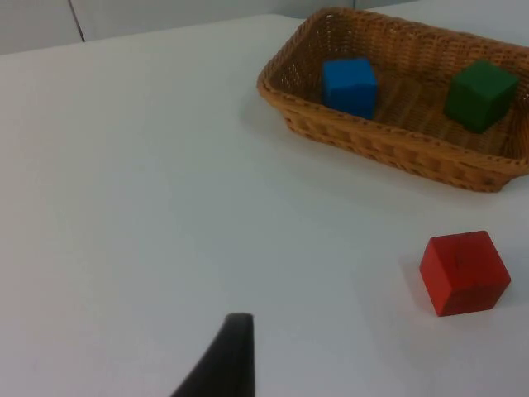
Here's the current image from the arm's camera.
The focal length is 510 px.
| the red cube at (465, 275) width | 2.6 in |
